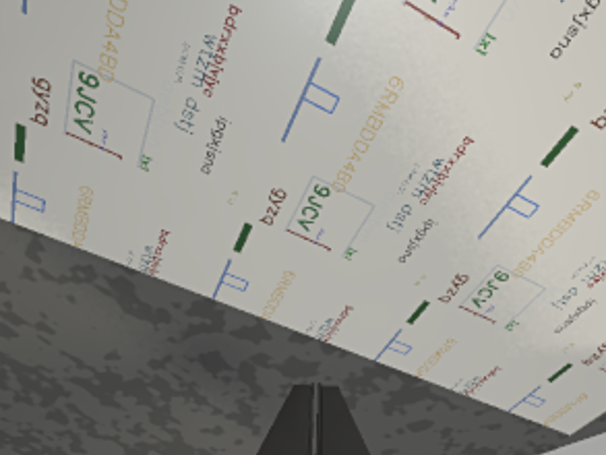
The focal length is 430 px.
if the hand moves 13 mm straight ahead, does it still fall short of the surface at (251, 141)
yes

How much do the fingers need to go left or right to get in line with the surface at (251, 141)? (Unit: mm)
left: 14 mm

